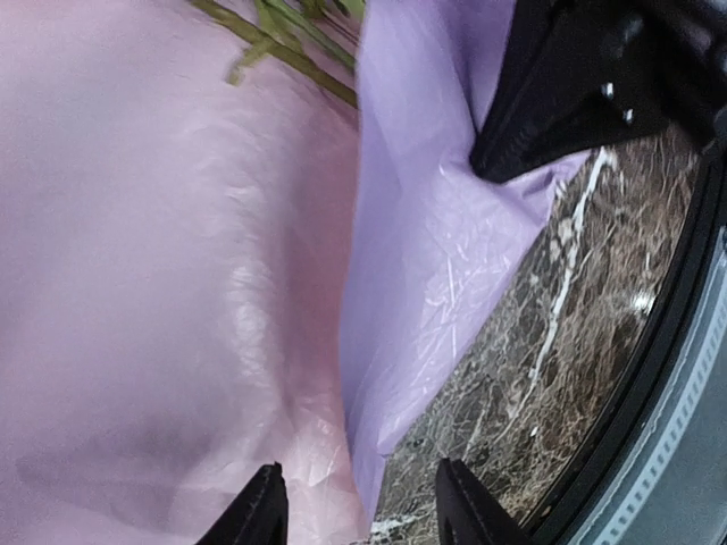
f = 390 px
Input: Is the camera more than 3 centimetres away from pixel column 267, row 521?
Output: Yes.
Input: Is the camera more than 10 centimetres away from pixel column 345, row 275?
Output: Yes.
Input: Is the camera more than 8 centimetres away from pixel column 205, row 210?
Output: Yes.
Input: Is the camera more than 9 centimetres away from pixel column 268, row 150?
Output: Yes.
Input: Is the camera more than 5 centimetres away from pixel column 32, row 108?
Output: Yes.
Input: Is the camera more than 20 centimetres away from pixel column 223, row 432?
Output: No.
